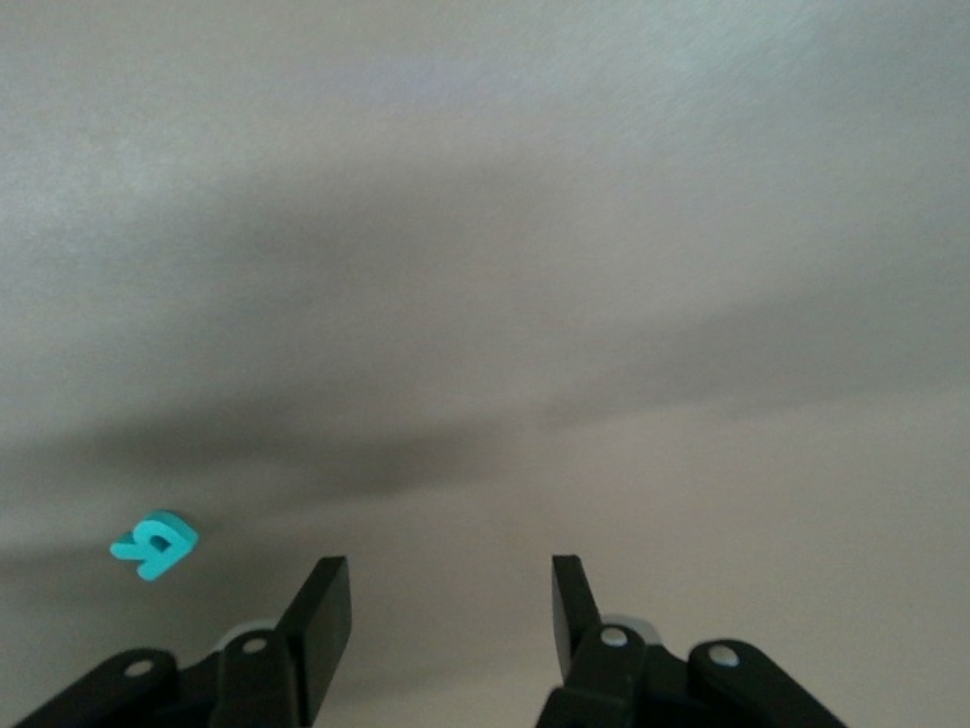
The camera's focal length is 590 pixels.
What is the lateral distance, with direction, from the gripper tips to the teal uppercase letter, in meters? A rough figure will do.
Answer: left: 0.14 m
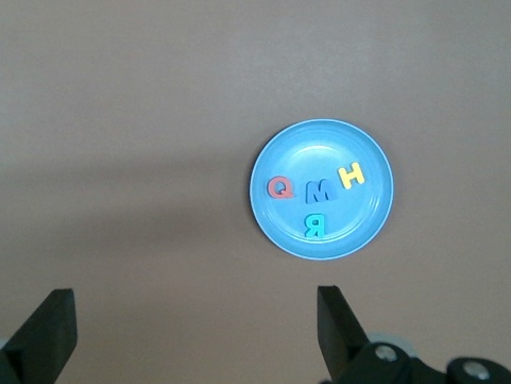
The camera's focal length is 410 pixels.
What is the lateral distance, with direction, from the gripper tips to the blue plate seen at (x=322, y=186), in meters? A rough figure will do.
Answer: right: 0.15 m
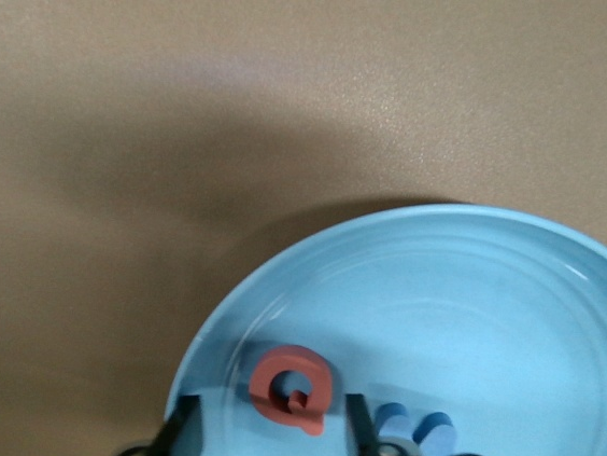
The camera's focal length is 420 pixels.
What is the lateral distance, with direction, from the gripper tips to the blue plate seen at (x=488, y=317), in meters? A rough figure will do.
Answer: right: 0.08 m
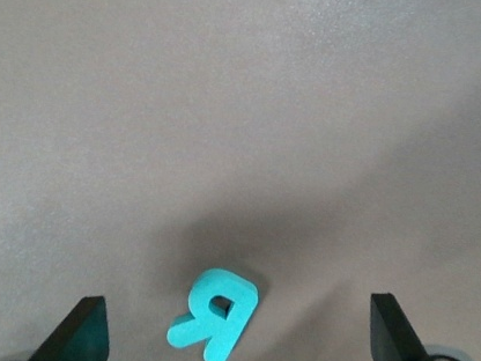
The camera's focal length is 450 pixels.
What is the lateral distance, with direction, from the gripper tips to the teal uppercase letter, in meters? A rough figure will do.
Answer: left: 0.01 m
